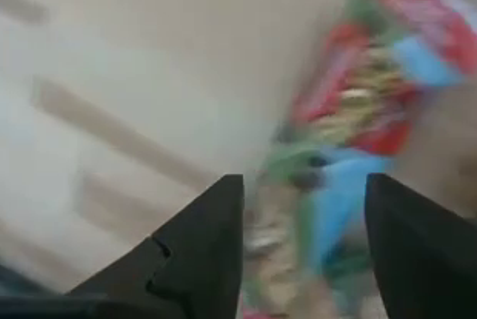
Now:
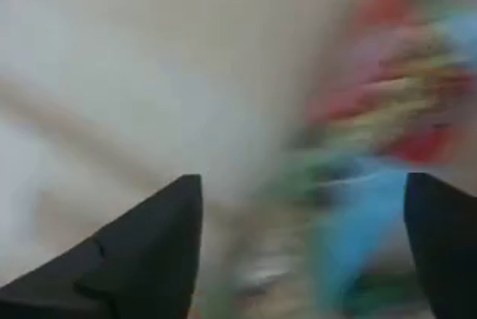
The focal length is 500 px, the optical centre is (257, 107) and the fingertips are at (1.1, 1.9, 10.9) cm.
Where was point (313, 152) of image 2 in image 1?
[297, 144]
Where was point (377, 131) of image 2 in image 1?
[345, 128]
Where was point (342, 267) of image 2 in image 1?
[322, 238]
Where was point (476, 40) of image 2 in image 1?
[411, 62]
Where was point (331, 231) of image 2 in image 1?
[313, 209]
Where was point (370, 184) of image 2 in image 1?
[341, 171]
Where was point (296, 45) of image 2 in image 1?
[283, 59]
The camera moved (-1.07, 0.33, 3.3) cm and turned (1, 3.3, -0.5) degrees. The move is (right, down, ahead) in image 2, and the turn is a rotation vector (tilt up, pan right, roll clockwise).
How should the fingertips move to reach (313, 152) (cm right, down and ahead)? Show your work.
Same point in image 1: (297, 144)
Lens distortion: small
Corrected for the turn = (297, 144) rotated by (-1, -3.3, 0.5) degrees = (268, 153)
Parallax in x = 268 - 313 = -45 px
Pixels from centre = 268 - 257 = 11 px
Depth = (focal length * move right - pixels from centre * move ahead) / parallax = (500 * (-1.07) - 11 * 3.3) / (-45) = (-535 - 36.3) / (-45) = -571.3 / (-45) = 12.7 cm
Right of the camera = (x - centre x) * depth / focal length = (313 - 257) * 12.7 / 500 = 1.4 cm
Down from the camera = (y - centre y) * depth / focal length = (152 - 107) * 12.7 / 500 = 1.1 cm
From the fingertips = (right, down, depth) - fingertips = (1.4, 1.1, 12.7) - (1.1, 1.9, 10.9) = (0.3, -0.8, 1.8) cm
Would closing now pinch that exact spot? no
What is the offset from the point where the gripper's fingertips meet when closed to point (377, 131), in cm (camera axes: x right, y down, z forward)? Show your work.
Same point in image 1: (345, 128)
Lens distortion: small
Corrected for the turn = (345, 128) rotated by (-1, -3.3, 0.5) degrees = (315, 137)
Parallax in x = 315 - 377 = -62 px
Pixels from centre = 315 - 257 = 58 px
Depth = (focal length * move right - pixels from centre * move ahead) / parallax = (500 * (-1.07) - 58 * 3.3) / (-62) = (-535 - 191.4) / (-62) = -726.4 / (-62) = 11.7 cm
Right of the camera = (x - centre x) * depth / focal length = (377 - 257) * 11.7 / 500 = 2.8 cm
Down from the camera = (y - centre y) * depth / focal length = (131 - 107) * 11.7 / 500 = 0.6 cm
From the fingertips = (right, down, depth) - fingertips = (2.8, 0.6, 11.7) - (1.1, 1.9, 10.9) = (1.7, -1.3, 0.8) cm
Would closing now pinch that exact spot? maybe
